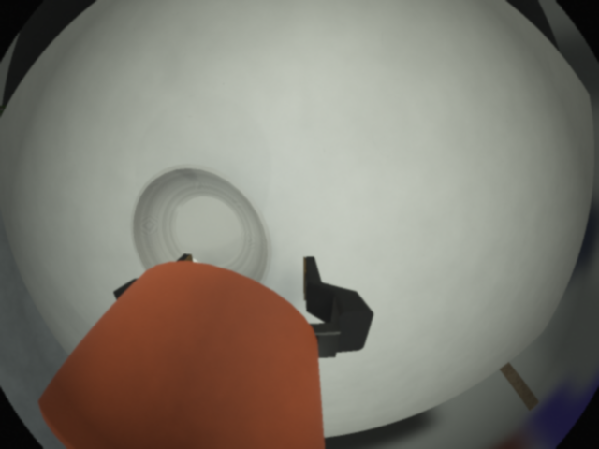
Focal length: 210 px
the bowl at [200, 222] side relative to gripper (left/right)	left
pre-approach end effector alignment for the spot at pixel [479, 221] (inches; use signs: + is right and up)	+9.6, +0.3
planar end effector move to the spot at pixel [301, 66] (inches; use signs: + is right and up)	+1.3, +5.4
